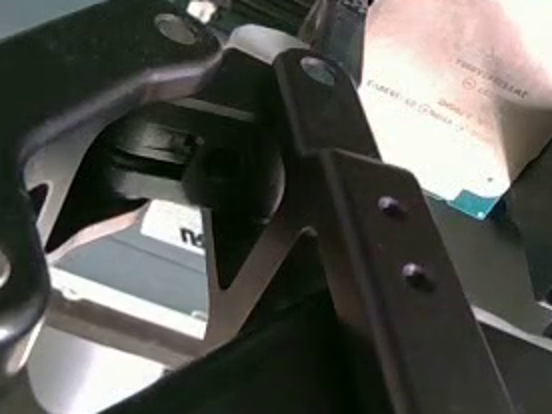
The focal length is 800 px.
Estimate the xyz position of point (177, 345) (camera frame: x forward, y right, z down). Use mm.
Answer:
(208, -24, 34)

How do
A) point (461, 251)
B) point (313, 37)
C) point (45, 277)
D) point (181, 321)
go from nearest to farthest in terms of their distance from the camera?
point (45, 277) → point (313, 37) → point (181, 321) → point (461, 251)

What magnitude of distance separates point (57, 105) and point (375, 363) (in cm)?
4.3

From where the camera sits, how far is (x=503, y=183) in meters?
0.160

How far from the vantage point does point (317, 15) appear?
14.0 centimetres

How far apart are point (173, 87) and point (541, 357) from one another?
5.6 cm

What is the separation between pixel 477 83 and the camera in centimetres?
14.5

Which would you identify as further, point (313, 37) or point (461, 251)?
point (461, 251)

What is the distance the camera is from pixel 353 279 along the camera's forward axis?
7.9cm

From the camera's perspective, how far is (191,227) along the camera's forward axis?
0.243m

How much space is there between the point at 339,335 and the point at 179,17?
5.3 centimetres

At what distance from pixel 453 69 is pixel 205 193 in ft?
0.189

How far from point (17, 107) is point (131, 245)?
0.478 feet

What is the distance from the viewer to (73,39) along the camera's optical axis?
9.8 centimetres

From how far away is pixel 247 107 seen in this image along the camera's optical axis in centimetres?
11.1

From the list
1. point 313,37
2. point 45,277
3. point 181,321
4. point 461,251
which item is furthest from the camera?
point 461,251

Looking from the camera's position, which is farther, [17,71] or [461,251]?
[461,251]

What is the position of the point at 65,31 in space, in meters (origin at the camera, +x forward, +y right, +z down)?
(0.098, -0.025, -0.021)

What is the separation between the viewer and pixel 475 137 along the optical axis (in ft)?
0.503

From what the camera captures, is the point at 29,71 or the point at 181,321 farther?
the point at 181,321

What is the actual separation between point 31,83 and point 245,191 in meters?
0.036

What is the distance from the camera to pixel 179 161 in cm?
11.2

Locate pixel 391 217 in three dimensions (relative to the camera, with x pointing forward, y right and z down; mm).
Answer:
(88, 13, 1)
